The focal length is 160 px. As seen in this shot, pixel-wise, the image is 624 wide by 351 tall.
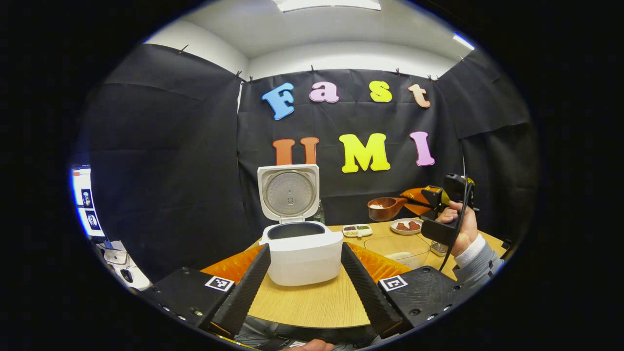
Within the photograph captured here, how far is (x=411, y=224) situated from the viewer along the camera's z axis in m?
0.681

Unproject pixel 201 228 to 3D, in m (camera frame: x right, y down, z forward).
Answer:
(-0.644, 0.331, 0.688)

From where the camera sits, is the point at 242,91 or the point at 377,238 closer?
the point at 377,238

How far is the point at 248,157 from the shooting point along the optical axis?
1.041 metres

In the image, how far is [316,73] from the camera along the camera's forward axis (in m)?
1.005

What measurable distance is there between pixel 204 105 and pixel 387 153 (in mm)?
1267

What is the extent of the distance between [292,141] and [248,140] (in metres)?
0.327

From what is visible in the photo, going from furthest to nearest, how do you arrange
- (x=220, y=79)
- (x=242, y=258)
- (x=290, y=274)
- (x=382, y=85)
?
(x=382, y=85), (x=220, y=79), (x=290, y=274), (x=242, y=258)

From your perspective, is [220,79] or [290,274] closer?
[290,274]

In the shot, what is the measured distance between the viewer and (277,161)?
3.440 ft

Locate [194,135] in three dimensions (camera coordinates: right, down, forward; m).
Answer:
(-0.676, -0.283, 0.675)

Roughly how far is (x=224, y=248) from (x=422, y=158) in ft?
4.979

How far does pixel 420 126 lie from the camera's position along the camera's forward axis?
870 millimetres

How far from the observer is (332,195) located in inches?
40.04

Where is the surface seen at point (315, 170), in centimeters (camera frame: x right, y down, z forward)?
(1.3, -3.2, 57.5)

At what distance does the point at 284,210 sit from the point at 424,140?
3.457 ft

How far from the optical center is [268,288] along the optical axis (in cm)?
33.7

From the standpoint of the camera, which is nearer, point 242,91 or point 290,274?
point 290,274

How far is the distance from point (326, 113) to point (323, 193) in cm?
64.1

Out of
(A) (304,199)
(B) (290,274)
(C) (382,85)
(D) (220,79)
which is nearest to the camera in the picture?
(B) (290,274)

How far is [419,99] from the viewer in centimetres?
84.4

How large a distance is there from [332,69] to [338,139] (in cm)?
72.6

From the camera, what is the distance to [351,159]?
3.299 ft
